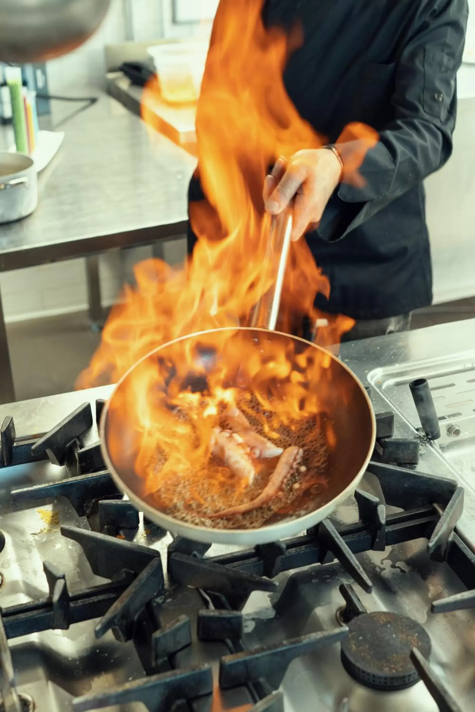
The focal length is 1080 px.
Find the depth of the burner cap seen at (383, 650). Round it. The camera is 1.05 metres from the burner cap seen at (383, 650).
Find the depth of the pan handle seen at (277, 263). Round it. The camera is 1.28 metres from the pan handle seen at (277, 263).
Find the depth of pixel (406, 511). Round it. The camera is 1.20 metres from pixel (406, 511).
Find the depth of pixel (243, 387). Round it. The camera is 1.34 metres from pixel (243, 387).
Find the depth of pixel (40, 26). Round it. The camera is 0.95 metres from pixel (40, 26).
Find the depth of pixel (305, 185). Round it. The camera is 1.34 metres from pixel (305, 185).
